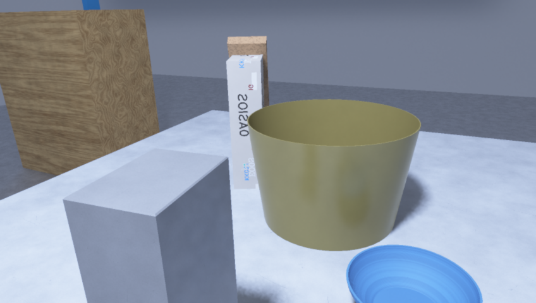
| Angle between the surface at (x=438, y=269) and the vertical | 33 deg |
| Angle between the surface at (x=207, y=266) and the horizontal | 90 deg |
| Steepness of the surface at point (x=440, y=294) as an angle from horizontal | 42 deg |
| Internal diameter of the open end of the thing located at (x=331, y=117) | 20.9 cm |
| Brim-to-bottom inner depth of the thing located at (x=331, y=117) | 12.9 cm |
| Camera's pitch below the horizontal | 21 deg |
